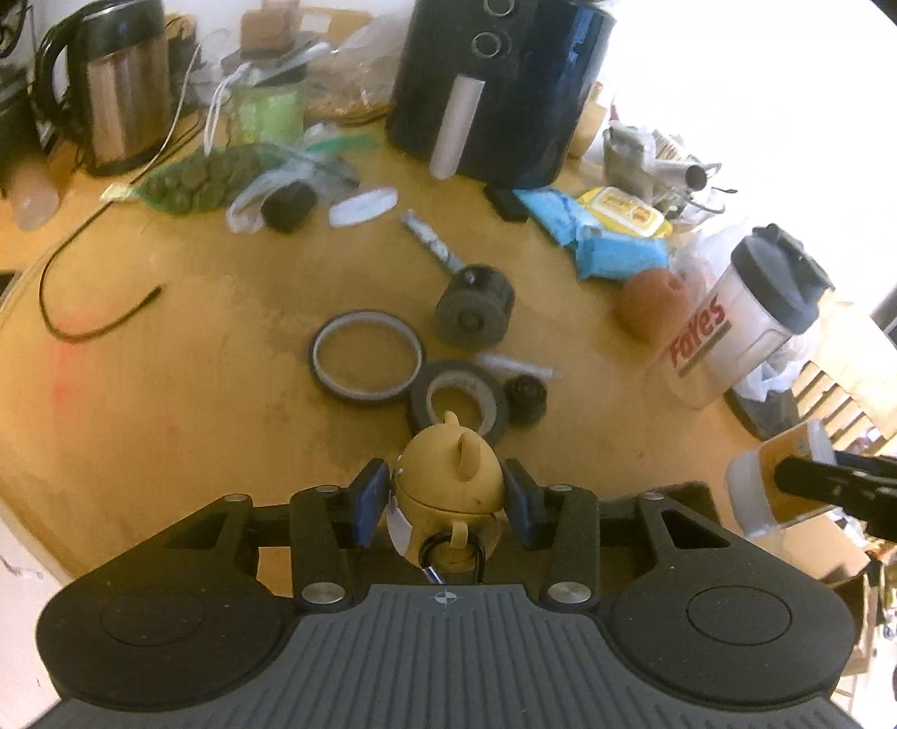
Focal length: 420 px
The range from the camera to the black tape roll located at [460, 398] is 32cm.
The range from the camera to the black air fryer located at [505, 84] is 40cm.
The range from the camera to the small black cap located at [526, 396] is 31cm.
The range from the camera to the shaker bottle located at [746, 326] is 26cm.
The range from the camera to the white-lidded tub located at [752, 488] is 17cm.
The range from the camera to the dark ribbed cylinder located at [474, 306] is 31cm.
